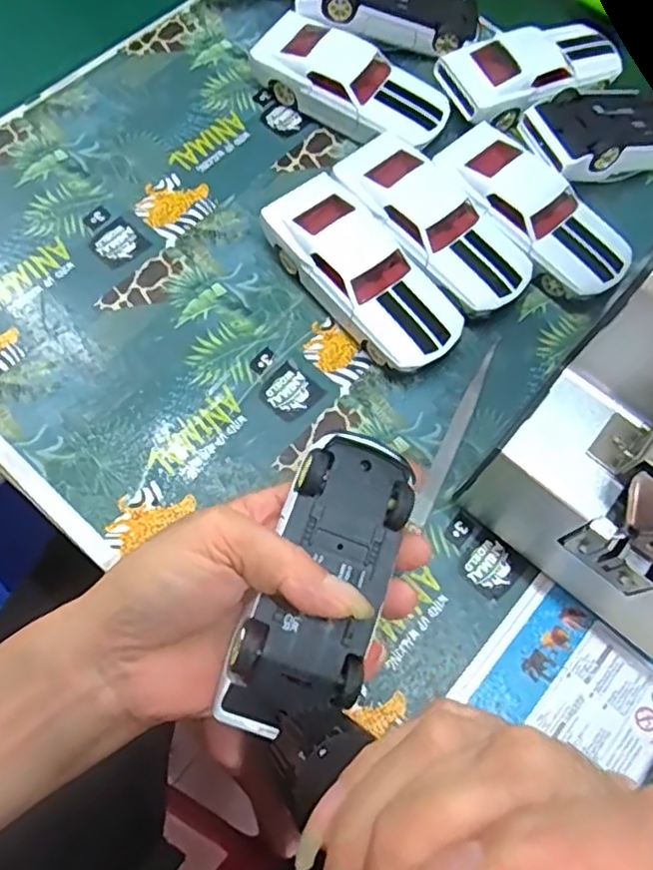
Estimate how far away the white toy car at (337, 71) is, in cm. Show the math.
Endpoints: (257, 40), (441, 133)
Real span ≈ 13.2 cm
Apparent span = √((441 - 257)² + (133 - 40)²) = 206 px
Focal length ≈ 650 px
Distance from the camera = focal length × real span / apparent span = 650 × 13.2 / 206 = 41.7 cm
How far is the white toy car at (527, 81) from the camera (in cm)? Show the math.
Endpoints: (450, 101), (606, 36)
Real span ≈ 11.1 cm
Apparent span = √((606 - 450)² + (101 - 36)²) = 169 px
Distance from the camera = focal length × real span / apparent span = 650 × 11.1 / 169 = 42.7 cm
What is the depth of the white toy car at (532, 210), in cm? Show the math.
Endpoints: (459, 136), (609, 289)
Real span ≈ 12.8 cm
Apparent span = √((609 - 459)² + (289 - 136)²) = 214 px
Distance from the camera = focal length × real span / apparent span = 650 × 12.8 / 214 = 38.9 cm
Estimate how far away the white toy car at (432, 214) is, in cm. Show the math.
Endpoints: (364, 144), (513, 301)
Real span ≈ 12.8 cm
Apparent span = √((513 - 364)² + (301 - 144)²) = 216 px
Distance from the camera = focal length × real span / apparent span = 650 × 12.8 / 216 = 38.5 cm
